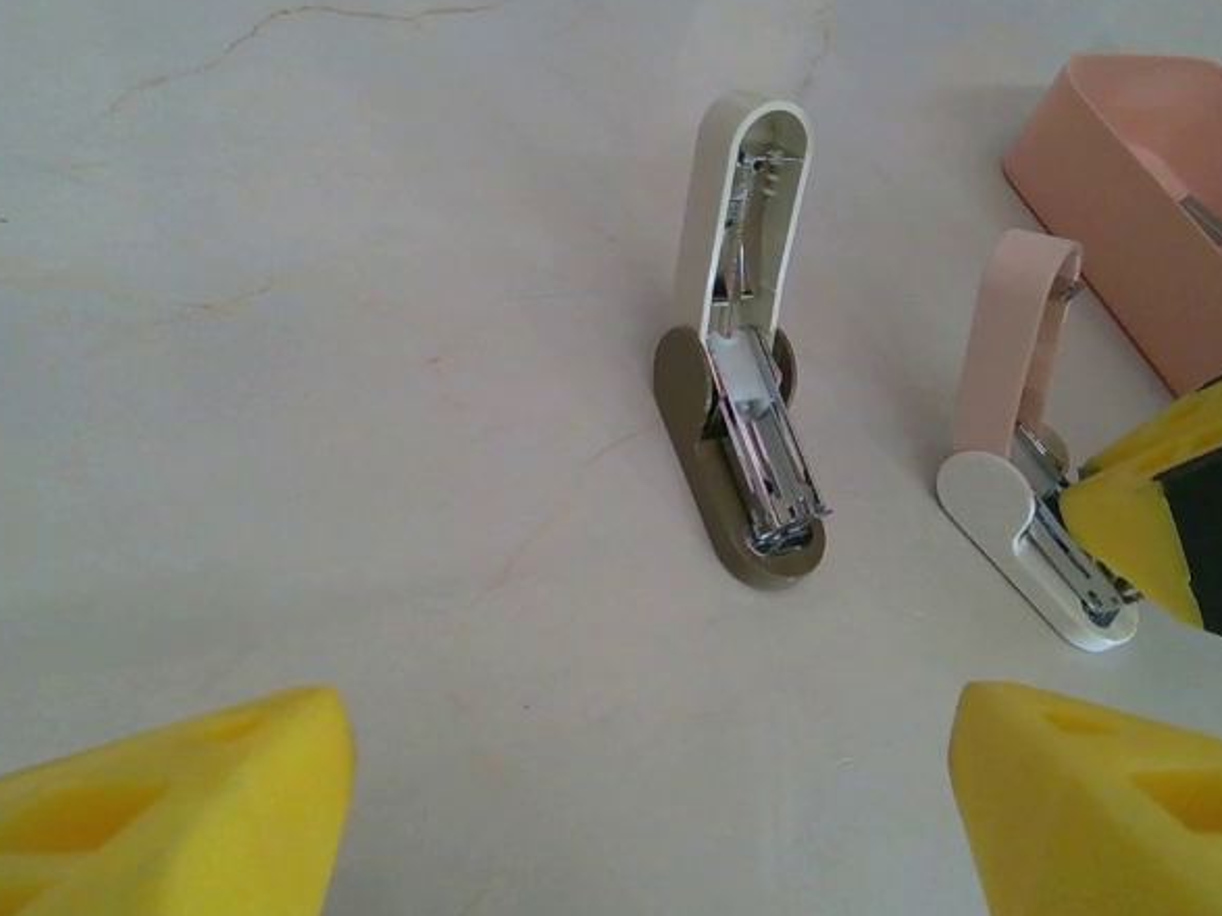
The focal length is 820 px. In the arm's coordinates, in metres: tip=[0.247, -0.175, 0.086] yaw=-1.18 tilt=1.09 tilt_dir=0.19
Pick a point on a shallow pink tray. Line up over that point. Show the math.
Shallow pink tray: at (1158, 255)
Going straight down, the gripper lands at: (512, 823)
Offset right in the picture ≈ 0.202 m
Offset up in the picture ≈ 0.182 m
Picture right, in the arm's axes = (cos(yaw), sin(yaw)) = (cos(-1.18), sin(-1.18)) = (0.381, -0.925)
Picture up, in the arm's axes = (-sin(yaw), cos(yaw)) = (0.925, 0.381)
Move = offset right × picture right + offset up × picture up = 0.202 × (0.381, -0.925) + 0.182 × (0.925, 0.381) = (0.245, -0.118) m
New position = tip + move = (0.247, -0.175) + (0.245, -0.118) = (0.492, -0.293) m
Distance to move = √(0.245² + (-0.118)²) = 0.272 m
Already lined up (within 0.02 m)? 0.272 ≥ 0.02, so no
